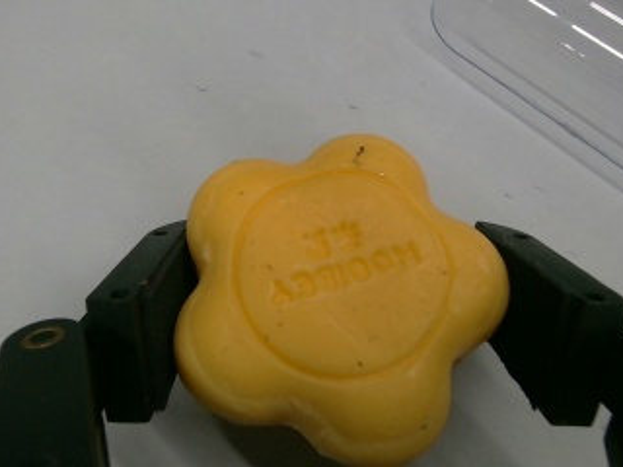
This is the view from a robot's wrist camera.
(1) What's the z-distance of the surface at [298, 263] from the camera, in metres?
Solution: 0.066 m.
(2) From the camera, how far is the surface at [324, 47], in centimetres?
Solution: 14.2 cm.
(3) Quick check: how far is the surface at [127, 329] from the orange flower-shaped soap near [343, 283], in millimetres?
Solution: 33 mm.
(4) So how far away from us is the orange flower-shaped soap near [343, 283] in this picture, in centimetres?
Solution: 6.5 cm.
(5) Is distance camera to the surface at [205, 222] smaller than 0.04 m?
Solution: No.
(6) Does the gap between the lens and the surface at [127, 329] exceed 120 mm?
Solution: No.
